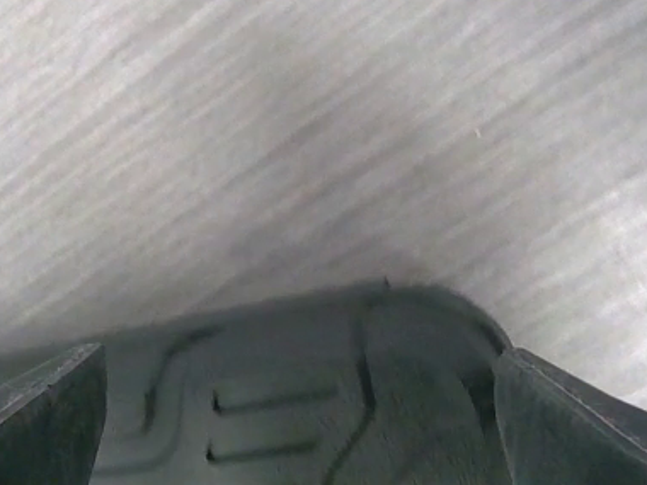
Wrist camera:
So how far is the spot at pixel (489, 43) from the spot at pixel (33, 232), in cm? Just the number.
17.0
So how far is the spot at pixel (460, 210) from the spot at pixel (309, 332), in cm? Just the number.
7.4
So how far is the spot at pixel (360, 380) from the spot at pixel (387, 424), in cm? Just the number.
1.2
how much further back is the spot at pixel (489, 43) compared to the spot at pixel (387, 424)
Answer in cm. Just the number.
5.2
Who is nearer to the camera, the spot at pixel (309, 332) or the spot at pixel (569, 34)?
spot at pixel (309, 332)
Check whether the spot at pixel (33, 232) lies at a greater depth than the spot at pixel (360, 380). Answer yes or no.
yes
